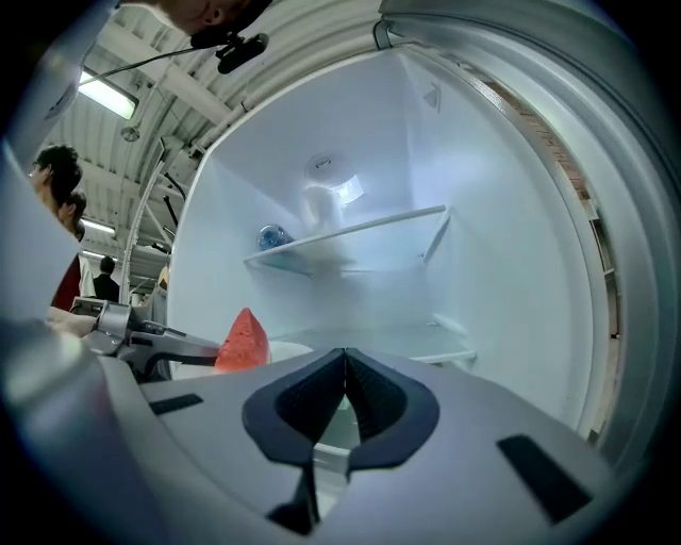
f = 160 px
What's the range from the camera to pixel <441, 163>? [centimeters] Reply in plain English.

Roughly 18.0 cm from the viewpoint.

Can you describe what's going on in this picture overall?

A fisheye view from a gripper looks into a nearly empty white fridge with glass-like shelves. Another gripping tool on the left is near a red wedge that looks like watermelon, and a clear bluish bottle lies on the upper shelf. Behind it on the left, a few people stand in a large room with a white beamed ceiling and bright lights.

What's the camera depth reading for pixel <468, 299>? [centimeters] Reply in plain English.

About 18.6 cm.

If you stretched a string from the watermelon slice at <246, 341> straight to pixel <306, 382>, how long would it be? [centimeters] Reply in plain English.

approx 9.6 cm

What is the distance between the camera and the watermelon slice at <246, 341>? [centimeters] Reply in plain English.

That's 13.0 cm.

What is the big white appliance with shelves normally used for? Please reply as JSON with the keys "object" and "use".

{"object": "refrigerator", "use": "keeping food and drinks cold"}

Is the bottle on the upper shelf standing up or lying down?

It is lying on its side.

